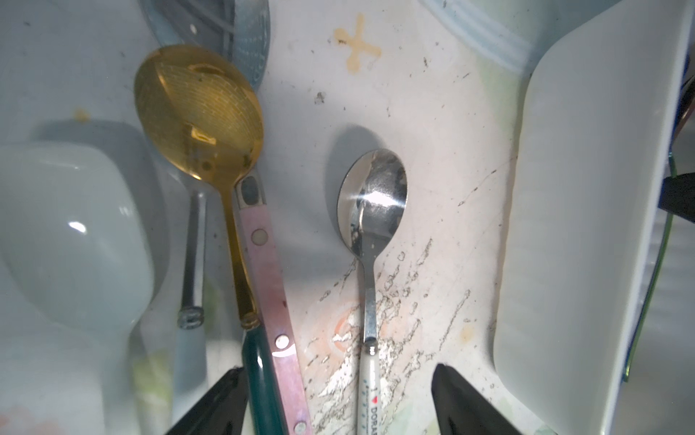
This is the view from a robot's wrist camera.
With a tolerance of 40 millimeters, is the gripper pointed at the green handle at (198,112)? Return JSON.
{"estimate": false}
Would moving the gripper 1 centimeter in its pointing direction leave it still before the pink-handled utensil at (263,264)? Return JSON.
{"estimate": true}
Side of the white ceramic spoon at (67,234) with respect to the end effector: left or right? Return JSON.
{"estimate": "left"}
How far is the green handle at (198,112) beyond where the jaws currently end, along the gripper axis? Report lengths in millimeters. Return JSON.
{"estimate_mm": 28}
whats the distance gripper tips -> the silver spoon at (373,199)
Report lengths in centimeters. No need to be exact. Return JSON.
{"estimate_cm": 6}
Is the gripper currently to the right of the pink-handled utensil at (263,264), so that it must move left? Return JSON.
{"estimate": true}
